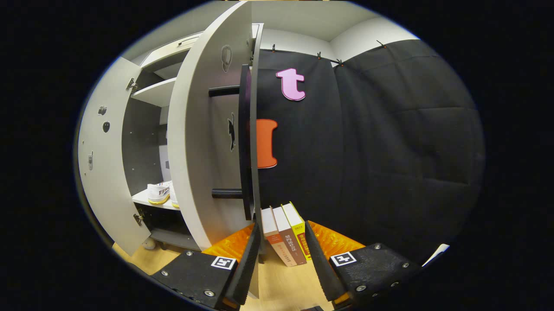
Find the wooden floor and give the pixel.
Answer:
[285, 285]

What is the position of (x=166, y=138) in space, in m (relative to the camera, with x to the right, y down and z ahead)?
(-0.513, -0.105, 0.477)

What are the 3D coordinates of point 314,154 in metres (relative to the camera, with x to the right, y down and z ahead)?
(0.226, -0.031, 0.833)

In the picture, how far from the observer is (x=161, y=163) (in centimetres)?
48.3

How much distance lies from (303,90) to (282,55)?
0.425 m

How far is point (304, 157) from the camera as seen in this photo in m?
0.823

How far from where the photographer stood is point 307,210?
849 mm

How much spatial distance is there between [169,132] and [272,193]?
78.4cm

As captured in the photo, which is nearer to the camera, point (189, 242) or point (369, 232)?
point (189, 242)

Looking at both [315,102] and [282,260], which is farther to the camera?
[315,102]

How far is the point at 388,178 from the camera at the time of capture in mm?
607

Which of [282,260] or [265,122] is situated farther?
[265,122]

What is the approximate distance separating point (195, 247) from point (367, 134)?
1092mm

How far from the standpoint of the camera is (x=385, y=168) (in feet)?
2.070

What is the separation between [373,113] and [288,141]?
0.600 m

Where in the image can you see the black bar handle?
[246, 142]

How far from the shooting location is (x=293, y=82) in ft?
2.566

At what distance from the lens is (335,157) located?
864mm

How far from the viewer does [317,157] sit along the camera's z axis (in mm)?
838
